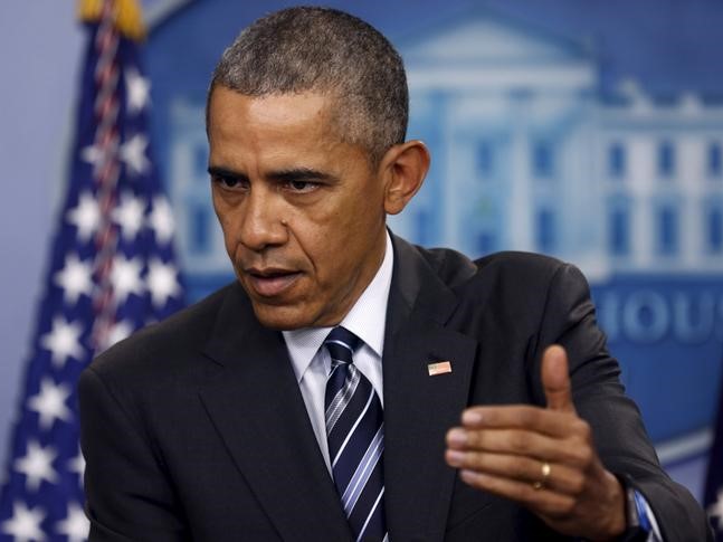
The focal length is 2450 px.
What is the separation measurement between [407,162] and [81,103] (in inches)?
135

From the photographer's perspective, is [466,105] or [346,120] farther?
[466,105]

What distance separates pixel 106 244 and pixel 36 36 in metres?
1.20

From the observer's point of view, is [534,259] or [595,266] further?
[595,266]

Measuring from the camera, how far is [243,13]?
836 cm

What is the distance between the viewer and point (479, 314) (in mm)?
4506

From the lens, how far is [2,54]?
8616 mm

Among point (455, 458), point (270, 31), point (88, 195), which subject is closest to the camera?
point (455, 458)

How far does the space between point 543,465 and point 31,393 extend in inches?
181

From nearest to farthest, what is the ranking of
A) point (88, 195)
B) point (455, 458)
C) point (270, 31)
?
point (455, 458), point (270, 31), point (88, 195)

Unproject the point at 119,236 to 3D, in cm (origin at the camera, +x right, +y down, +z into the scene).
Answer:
(-77, -11, 779)

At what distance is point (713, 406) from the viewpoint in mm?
8165

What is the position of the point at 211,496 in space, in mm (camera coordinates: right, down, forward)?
(-257, 388, 4213)

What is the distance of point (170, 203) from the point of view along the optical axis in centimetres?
835

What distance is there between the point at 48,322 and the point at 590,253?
1.83 meters

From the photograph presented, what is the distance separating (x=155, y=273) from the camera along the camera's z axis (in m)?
7.80

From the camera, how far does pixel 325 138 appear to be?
409cm

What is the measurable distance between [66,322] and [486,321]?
338 cm

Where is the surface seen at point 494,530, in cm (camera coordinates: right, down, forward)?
(22, 43, 405)

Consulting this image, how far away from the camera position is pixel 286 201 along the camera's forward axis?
4.07 meters

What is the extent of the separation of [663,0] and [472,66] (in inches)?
27.2

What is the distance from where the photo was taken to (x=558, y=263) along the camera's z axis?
4.59 meters

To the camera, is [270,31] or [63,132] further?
[63,132]
